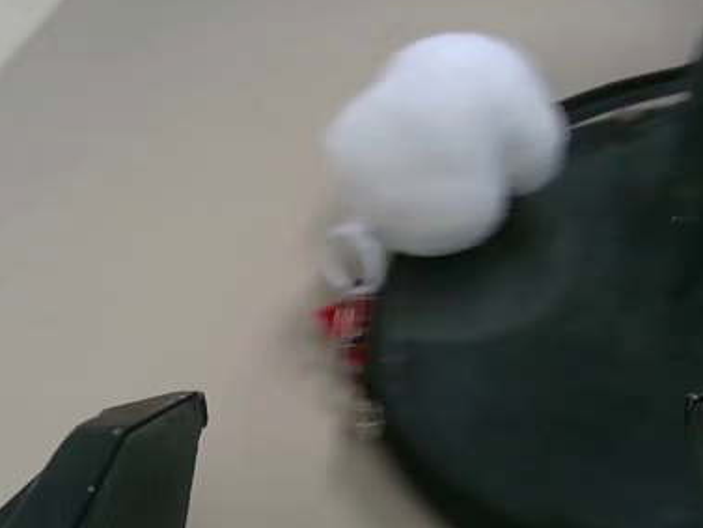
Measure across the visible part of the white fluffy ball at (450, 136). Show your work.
True span ≈ 6.3 cm
Opposite edges: (362, 223), (528, 62)
Span in pixels = sqrt((528 - 362)^2 + (223 - 62)^2) = 231 px
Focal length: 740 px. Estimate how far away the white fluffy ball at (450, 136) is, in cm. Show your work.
Distance from the camera = focal length * true span / span in pixels = 740 * 6.3 / 231 = 20.2 cm
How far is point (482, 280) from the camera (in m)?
0.206
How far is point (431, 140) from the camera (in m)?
0.190
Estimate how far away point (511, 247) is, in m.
0.212
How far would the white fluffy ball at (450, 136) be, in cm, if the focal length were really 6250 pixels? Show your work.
Distance from the camera = focal length * true span / span in pixels = 6250 * 6.3 / 231 = 170.5 cm
